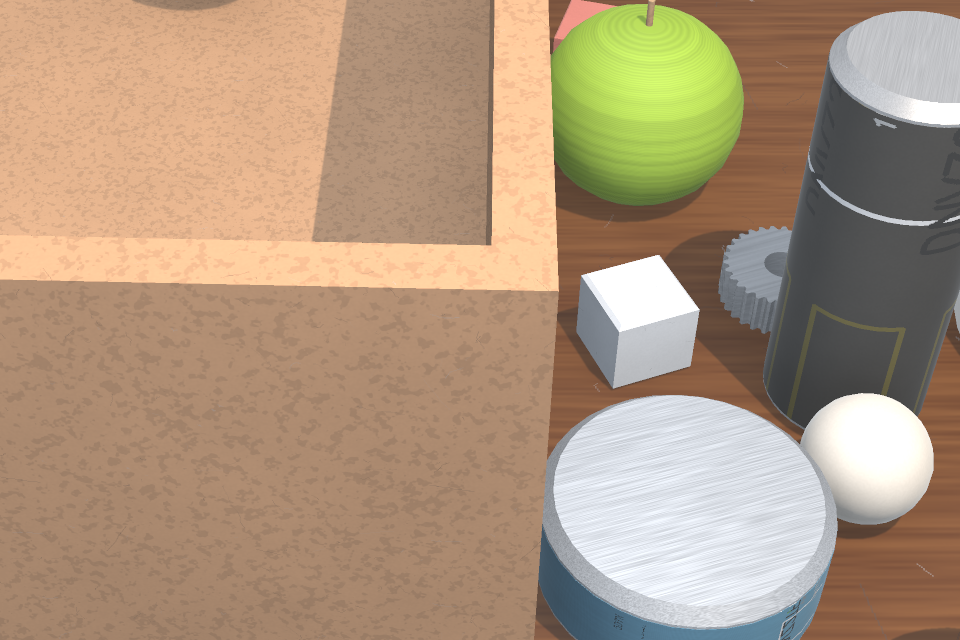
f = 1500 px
1. How far off is the ball near [870, 456] from whoever took this picture?
Roughly 0.438 m
2. Compared with the block near [636, 321], is the point at [273, 382] closer to the camera? True or false?
True
3. What's the range from the camera to the point at [160, 633]?
Roughly 0.368 m
4. I want to know how far the can near [874, 222] is from the camera.
Roughly 0.423 m
5. How far does the camera sit from the point at [706, 554]?
Roughly 0.411 m
6. How much deeper does the point at [51, 15] sit in the image than the point at [715, 580]?
Roughly 0.253 m
